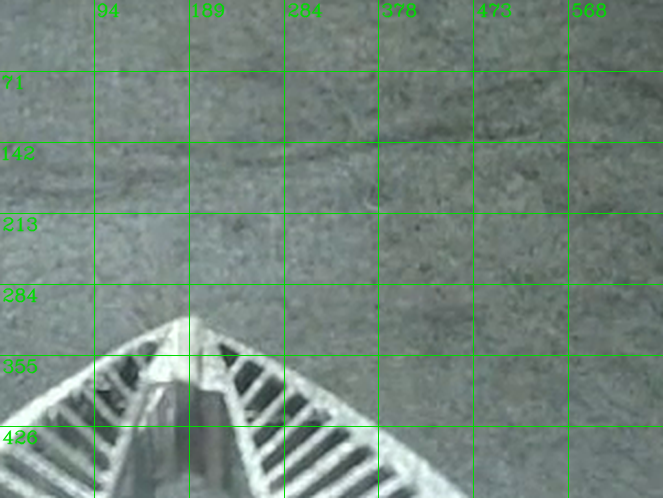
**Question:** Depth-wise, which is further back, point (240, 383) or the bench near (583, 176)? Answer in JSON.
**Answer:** {"value": "bench near (583, 176)"}

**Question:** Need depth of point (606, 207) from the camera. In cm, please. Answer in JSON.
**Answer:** {"value_cm": 18.7}

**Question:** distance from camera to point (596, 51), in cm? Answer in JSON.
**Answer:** {"value_cm": 20.1}

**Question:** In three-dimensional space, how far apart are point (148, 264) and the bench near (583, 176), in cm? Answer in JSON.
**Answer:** {"value_cm": 8.3}

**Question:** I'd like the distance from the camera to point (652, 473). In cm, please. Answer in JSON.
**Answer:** {"value_cm": 16.7}

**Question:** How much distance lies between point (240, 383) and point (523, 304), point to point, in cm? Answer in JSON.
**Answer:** {"value_cm": 7.8}

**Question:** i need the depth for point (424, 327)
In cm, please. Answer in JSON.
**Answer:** {"value_cm": 17.6}

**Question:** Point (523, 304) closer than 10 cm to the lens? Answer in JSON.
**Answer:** {"value": false}

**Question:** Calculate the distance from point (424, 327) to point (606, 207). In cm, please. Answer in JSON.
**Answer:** {"value_cm": 4.2}

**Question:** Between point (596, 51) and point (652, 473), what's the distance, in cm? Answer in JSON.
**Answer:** {"value_cm": 8.4}

